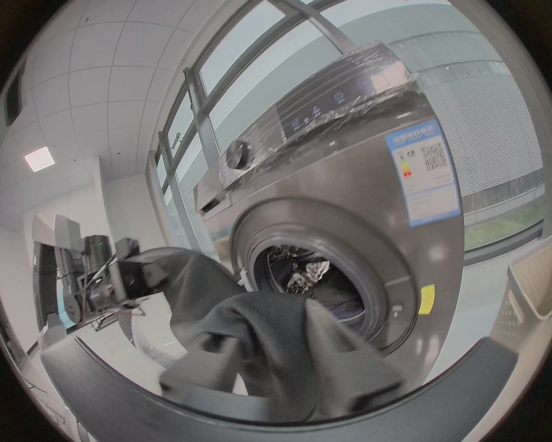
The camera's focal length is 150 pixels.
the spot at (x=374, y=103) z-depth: 11.7 centimeters
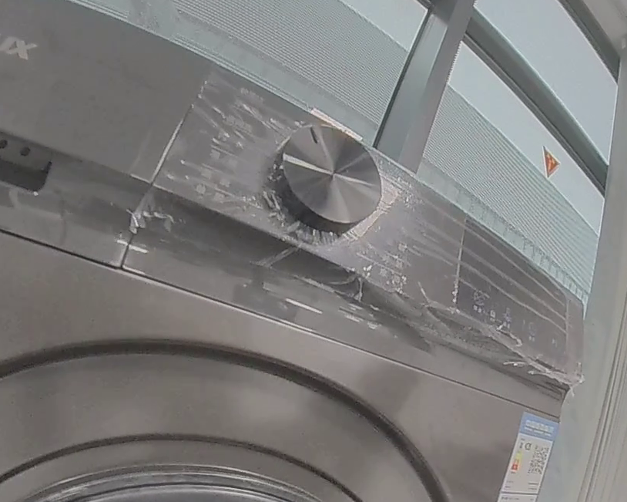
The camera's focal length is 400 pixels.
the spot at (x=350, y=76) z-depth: 119.8 centimeters
